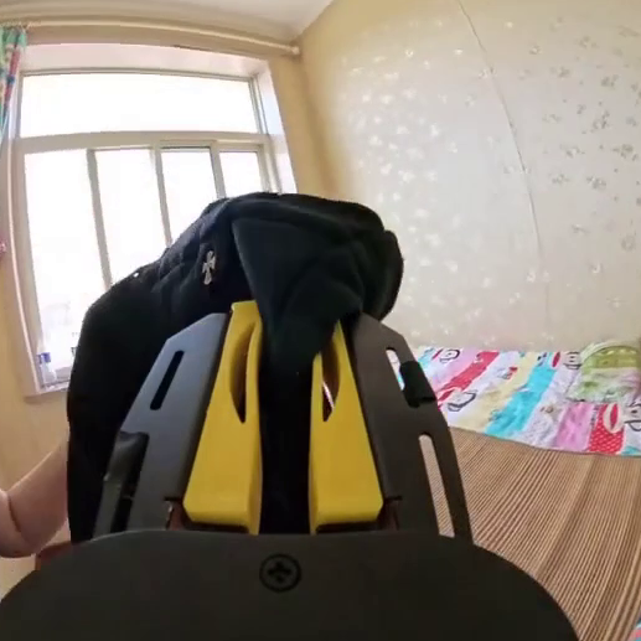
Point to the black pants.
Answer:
(304, 254)

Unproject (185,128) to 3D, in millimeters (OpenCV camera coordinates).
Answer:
(-969, -1416, 2181)

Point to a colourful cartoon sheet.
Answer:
[627, 411]

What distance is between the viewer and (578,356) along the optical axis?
132.9 centimetres

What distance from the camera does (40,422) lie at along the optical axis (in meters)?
1.477

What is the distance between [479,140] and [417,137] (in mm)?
412

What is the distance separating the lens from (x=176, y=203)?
6.972 feet

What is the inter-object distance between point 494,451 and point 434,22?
2145mm

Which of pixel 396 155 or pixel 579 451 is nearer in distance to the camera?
pixel 579 451

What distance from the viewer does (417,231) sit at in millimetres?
2016

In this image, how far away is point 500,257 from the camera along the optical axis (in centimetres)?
163.0

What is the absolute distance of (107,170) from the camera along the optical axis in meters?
1.852

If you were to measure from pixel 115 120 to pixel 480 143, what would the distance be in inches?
90.60

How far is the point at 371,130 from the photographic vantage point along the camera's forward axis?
2100 mm

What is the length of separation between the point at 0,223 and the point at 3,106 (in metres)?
0.673

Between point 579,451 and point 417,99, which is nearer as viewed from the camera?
point 579,451

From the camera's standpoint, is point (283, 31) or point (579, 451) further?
point (283, 31)

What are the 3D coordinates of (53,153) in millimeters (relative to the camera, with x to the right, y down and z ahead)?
(-1676, -1068, 1627)

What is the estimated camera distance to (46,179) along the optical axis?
1610 millimetres
